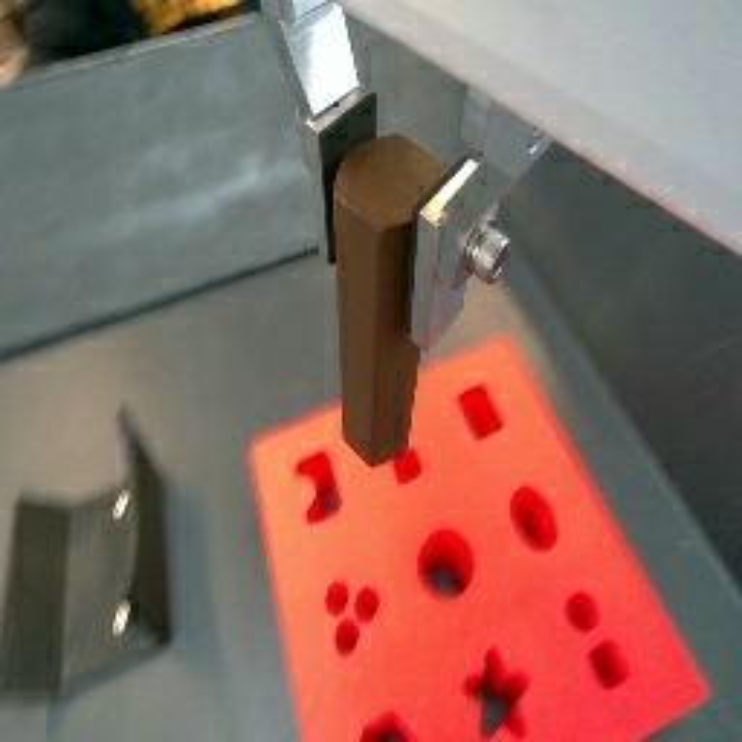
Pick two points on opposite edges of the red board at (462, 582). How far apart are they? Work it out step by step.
Physical span: about 22.9 cm
Edges: (287, 654), (612, 521)
Span in the image = sqrt((612 - 287)^2 + (654 - 521)^2) = 351 px
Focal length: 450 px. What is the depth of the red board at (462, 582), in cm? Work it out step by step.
Distance from the camera = focal length * physical span / span in the image = 450 * 22.9 / 351 = 29.4 cm
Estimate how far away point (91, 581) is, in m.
0.356
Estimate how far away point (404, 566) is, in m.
0.306
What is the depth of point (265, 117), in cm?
51.1
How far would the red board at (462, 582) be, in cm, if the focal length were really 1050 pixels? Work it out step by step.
Distance from the camera = focal length * physical span / span in the image = 1050 * 22.9 / 351 = 68.5 cm
